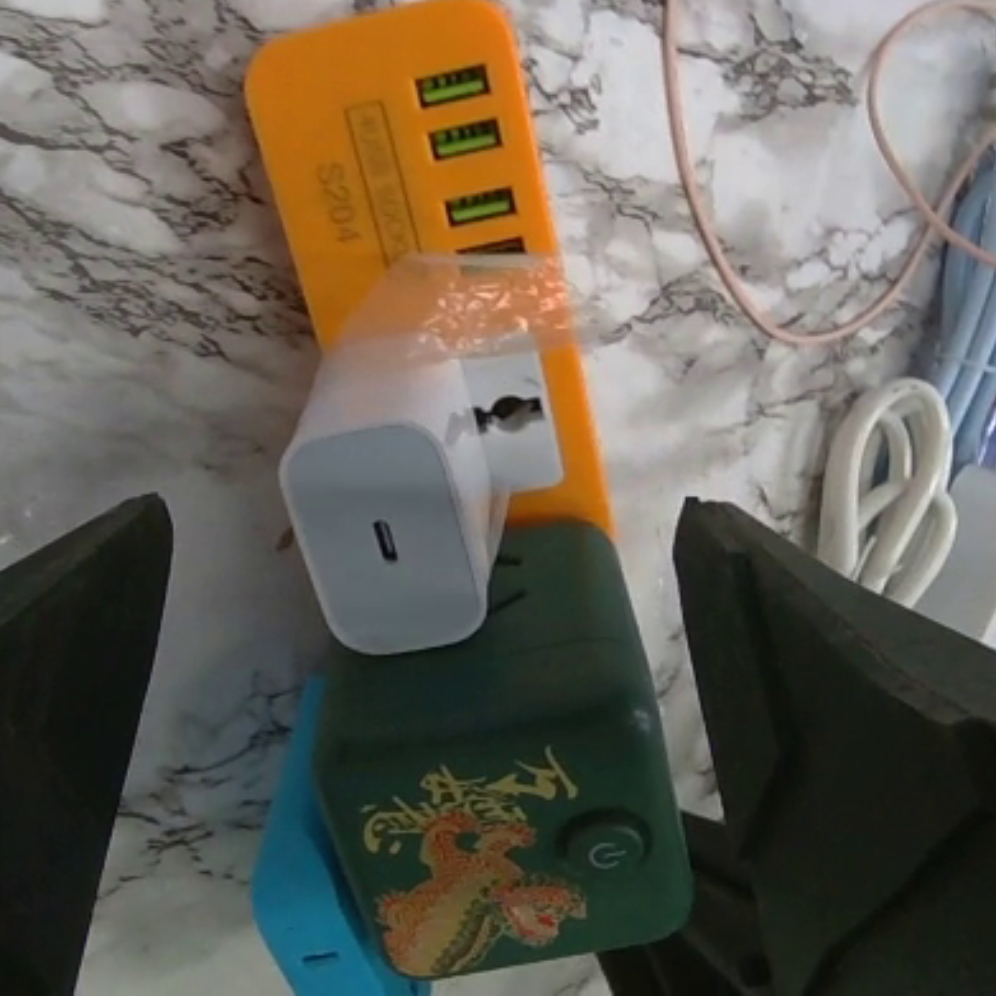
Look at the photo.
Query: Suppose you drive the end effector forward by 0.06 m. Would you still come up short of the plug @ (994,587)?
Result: yep
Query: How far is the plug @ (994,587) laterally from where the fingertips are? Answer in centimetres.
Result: 18.6 cm right
